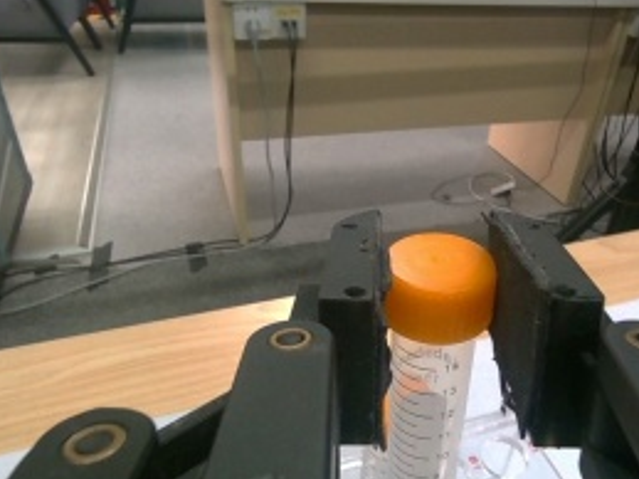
Question: What's the distance from my viewpoint to the spot at [299, 196]? Report lengths in m. Answer in a sentence.
Answer: It's about 1.90 metres away.

Question: Kindly provide the distance between the spot at [583, 146] and the spot at [270, 99]. Report lengths in m. Tell me briefly.
Answer: 1.02 metres or so.

Question: the depth at the spot at [159, 60]? Report lengths in m. Answer in a sentence.
Answer: It's 3.32 metres away.

Question: The spot at [625, 28] is how far from the camera? Report lengths in m. Tell me briefly.
Answer: 1.50 metres.

Question: Let me know the depth of the spot at [583, 146]. Report lengths in m. Answer in a sentence.
Answer: The spot at [583, 146] sits about 1.67 metres away.

